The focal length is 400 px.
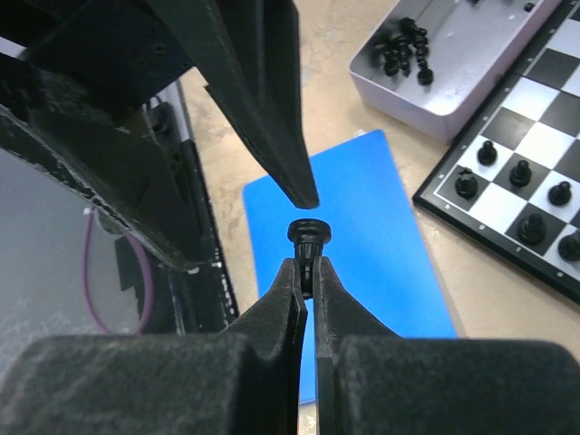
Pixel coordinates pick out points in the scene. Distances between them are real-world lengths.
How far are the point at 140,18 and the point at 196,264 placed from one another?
91 millimetres

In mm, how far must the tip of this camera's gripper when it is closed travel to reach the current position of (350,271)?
202

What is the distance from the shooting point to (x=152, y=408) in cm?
3.1

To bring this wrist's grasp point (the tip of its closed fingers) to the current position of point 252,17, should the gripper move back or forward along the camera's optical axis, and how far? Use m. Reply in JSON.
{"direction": "back", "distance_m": 0.028}

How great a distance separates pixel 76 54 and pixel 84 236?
1.347 ft

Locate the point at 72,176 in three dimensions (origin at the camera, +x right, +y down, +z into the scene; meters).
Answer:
(-0.074, -0.014, 0.137)

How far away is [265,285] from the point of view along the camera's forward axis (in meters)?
0.38

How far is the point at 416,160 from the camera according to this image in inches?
14.20

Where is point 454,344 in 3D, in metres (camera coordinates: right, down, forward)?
(0.014, 0.011, 0.033)

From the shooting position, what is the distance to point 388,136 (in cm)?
38.0

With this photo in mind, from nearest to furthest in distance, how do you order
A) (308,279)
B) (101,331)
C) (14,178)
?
(308,279)
(101,331)
(14,178)

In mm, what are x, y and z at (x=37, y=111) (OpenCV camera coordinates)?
(-77, -33, 125)

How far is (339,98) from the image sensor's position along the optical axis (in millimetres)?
418

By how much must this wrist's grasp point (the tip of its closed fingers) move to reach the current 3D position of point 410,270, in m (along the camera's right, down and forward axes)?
(0.094, 0.026, 0.171)

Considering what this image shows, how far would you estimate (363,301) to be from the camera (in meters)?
0.33

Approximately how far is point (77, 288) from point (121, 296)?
7.4 cm

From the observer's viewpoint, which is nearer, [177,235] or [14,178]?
[177,235]

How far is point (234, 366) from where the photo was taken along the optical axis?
3.3 cm

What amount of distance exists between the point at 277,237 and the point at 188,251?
239 millimetres

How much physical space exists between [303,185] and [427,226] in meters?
0.24

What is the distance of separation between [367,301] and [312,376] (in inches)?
11.51

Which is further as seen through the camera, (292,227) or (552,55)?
(552,55)

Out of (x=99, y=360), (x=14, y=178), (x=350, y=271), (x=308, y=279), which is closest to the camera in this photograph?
(x=99, y=360)

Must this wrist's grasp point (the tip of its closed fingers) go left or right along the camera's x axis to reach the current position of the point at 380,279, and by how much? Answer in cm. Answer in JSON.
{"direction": "right", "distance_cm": 7.0}

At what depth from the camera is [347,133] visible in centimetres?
40.0

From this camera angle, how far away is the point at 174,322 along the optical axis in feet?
1.34

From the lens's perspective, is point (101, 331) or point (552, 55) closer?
point (552, 55)
